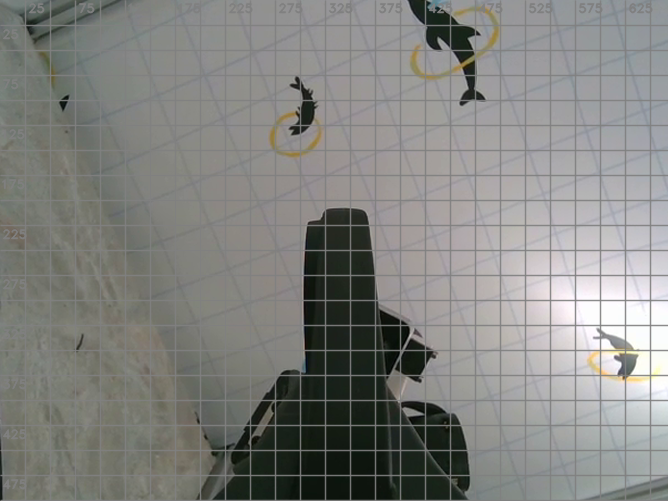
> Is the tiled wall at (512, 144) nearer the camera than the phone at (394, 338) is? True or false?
false
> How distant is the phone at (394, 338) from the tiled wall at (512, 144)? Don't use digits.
forty-nine centimetres
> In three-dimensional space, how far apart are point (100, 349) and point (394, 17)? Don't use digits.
sixty centimetres
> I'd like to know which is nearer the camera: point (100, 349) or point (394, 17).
point (100, 349)
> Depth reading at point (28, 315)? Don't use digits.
forty-three centimetres
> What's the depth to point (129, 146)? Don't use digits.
sixty-eight centimetres
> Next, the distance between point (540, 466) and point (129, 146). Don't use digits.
eighty-six centimetres
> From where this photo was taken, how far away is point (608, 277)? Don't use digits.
sixty-eight centimetres
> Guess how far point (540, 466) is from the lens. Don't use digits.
seventy-four centimetres
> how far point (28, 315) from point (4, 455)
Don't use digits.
thirteen centimetres
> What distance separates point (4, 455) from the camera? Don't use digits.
thirty-six centimetres
